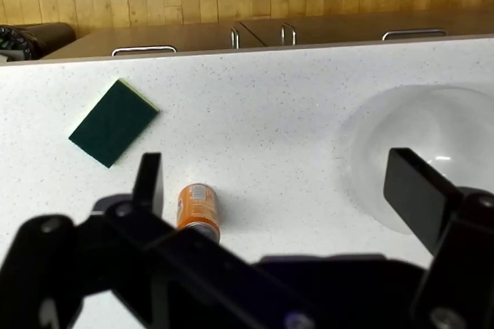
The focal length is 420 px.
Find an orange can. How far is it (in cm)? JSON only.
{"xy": [196, 205], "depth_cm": 54.8}
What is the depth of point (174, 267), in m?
0.088
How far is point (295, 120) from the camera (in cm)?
58.3
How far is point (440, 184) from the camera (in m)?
0.130
